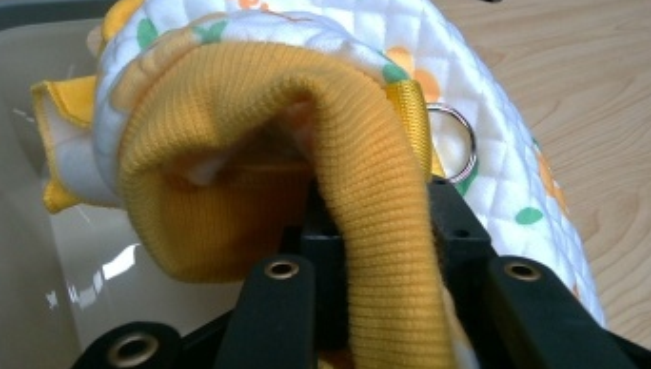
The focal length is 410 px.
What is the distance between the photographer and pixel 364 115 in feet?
0.239

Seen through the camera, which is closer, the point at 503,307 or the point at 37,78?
the point at 503,307

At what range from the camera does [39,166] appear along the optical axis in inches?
8.42

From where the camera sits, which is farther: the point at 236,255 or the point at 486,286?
the point at 236,255

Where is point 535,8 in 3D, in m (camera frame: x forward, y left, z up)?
(0.418, -0.218, 0.182)

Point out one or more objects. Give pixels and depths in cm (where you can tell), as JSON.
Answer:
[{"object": "yellow knitted cuff", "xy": [381, 240], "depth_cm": 7.0}, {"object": "metal ring", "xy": [452, 141]}]

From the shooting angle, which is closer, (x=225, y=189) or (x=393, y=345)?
(x=393, y=345)

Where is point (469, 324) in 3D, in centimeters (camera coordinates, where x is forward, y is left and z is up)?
(7.7, -2.7, -2.6)

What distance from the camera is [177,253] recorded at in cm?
10.3

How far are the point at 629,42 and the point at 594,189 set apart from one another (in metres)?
0.223

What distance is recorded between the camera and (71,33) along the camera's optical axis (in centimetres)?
18.4

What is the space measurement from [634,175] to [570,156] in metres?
0.060

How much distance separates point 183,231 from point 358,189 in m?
0.051

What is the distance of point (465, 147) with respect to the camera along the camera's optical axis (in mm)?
112

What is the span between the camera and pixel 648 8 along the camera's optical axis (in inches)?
18.50

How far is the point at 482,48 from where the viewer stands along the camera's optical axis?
367 mm

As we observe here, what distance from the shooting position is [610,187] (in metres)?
0.317
